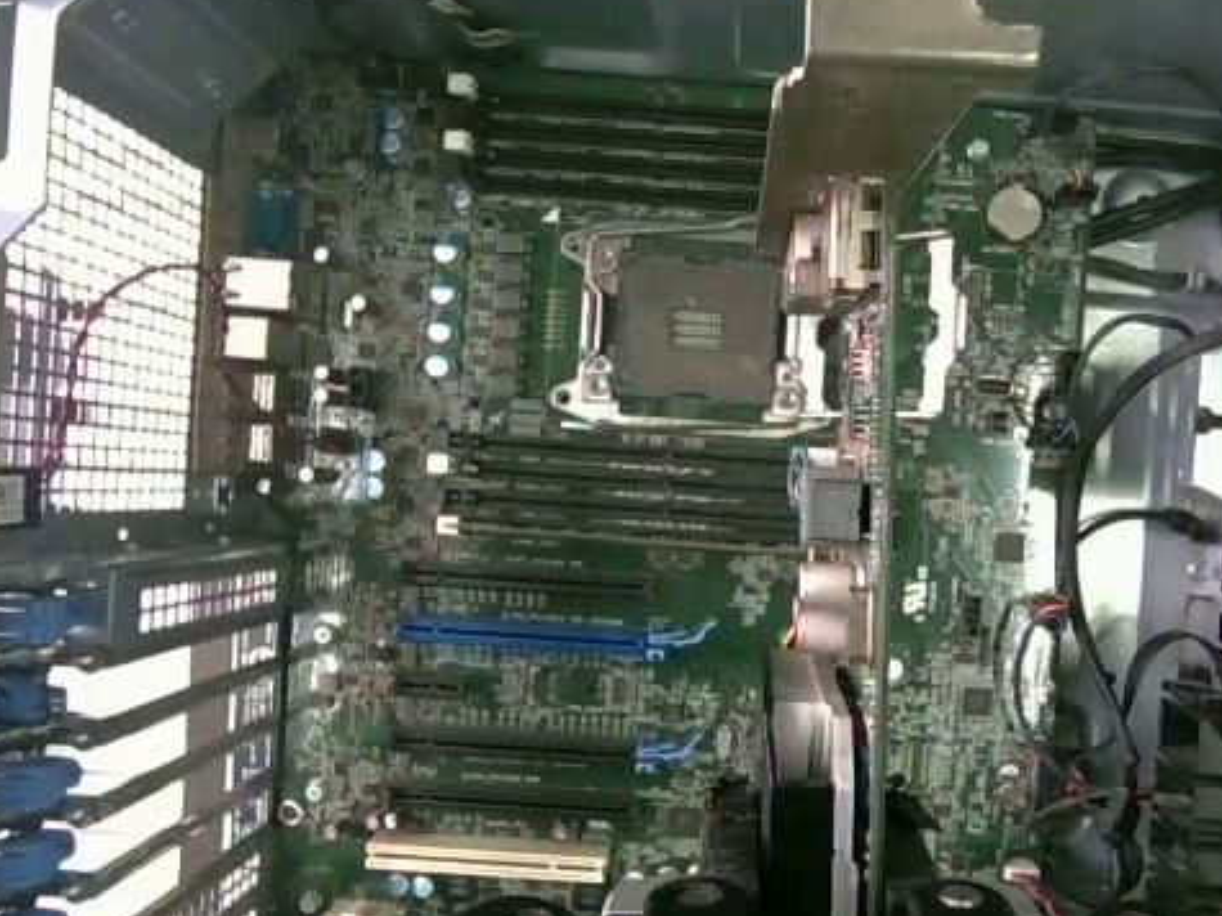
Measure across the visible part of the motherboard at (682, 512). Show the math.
Physical span ≈ 28.9 cm
Opposite edges: (260, 490), (1051, 532)
Span in the image = √((1051 − 260)² + (532 − 490)²) = 792 px
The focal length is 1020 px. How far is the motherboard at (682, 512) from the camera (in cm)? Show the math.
Distance from the camera = focal length × physical span ÷ span in the image = 1020 × 28.9 ÷ 792 = 37.2 cm
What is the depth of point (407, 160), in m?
0.37
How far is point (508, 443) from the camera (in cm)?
36.9
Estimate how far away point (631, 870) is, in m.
0.37
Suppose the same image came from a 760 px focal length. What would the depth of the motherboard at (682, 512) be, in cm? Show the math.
Distance from the camera = focal length × physical span ÷ span in the image = 760 × 28.9 ÷ 792 = 27.7 cm
